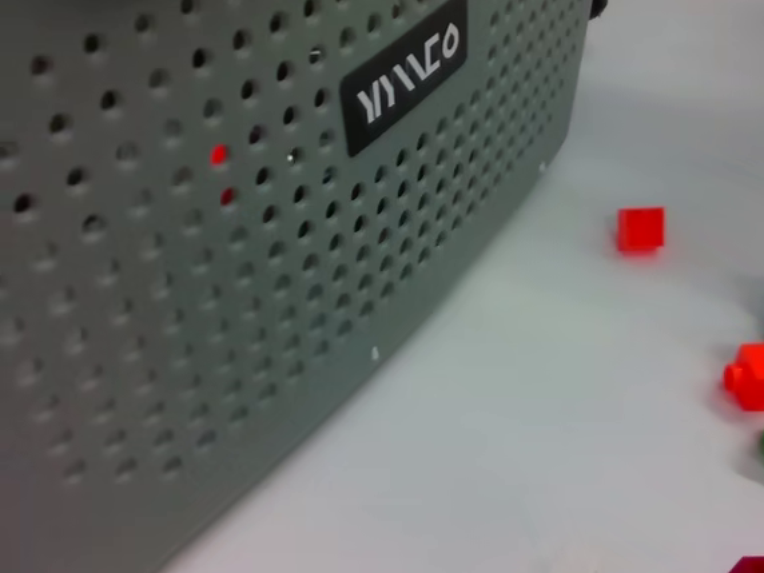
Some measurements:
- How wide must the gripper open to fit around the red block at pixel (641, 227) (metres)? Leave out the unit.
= 0.018
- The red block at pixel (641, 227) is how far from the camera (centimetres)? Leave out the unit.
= 31.7
